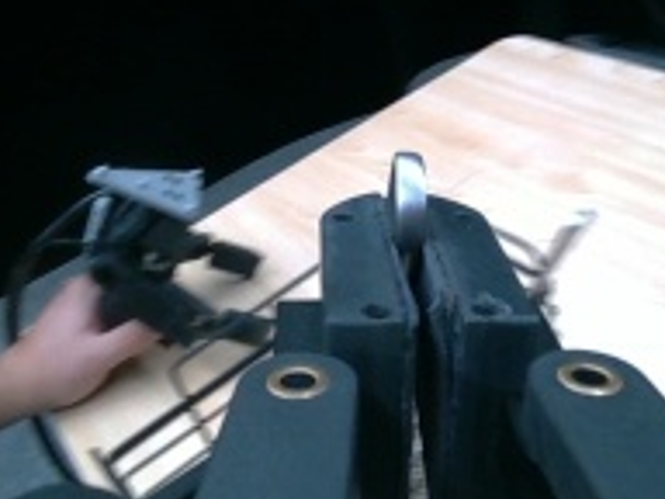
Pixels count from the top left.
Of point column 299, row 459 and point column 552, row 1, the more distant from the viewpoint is point column 552, row 1.
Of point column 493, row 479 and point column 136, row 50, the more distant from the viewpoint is point column 136, row 50.
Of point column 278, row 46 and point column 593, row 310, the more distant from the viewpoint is point column 278, row 46.
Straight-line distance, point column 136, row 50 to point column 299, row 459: 1426 mm.
